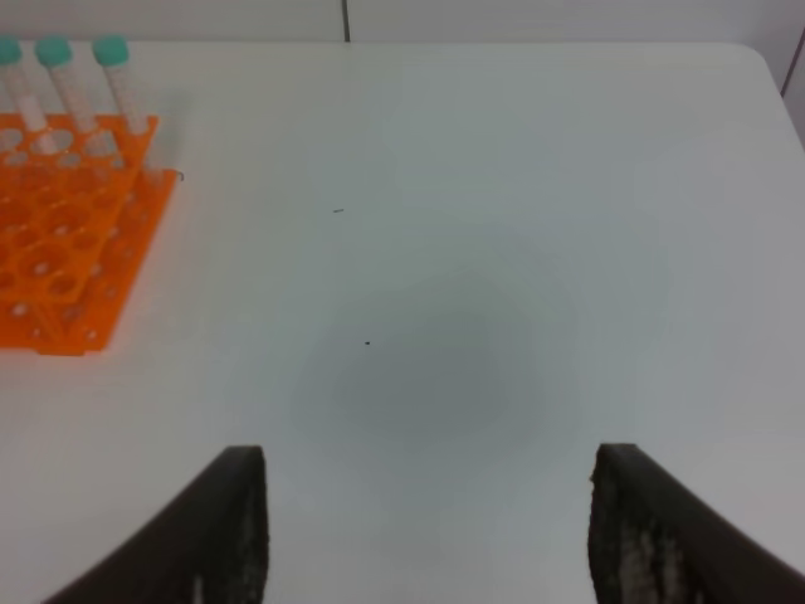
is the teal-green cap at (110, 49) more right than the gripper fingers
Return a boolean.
false
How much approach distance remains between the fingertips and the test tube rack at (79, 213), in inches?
13.8 in ahead.
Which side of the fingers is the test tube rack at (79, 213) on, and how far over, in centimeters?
I'd say 18.5 cm to the left.
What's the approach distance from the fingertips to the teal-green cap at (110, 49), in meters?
I'd say 0.404 m.
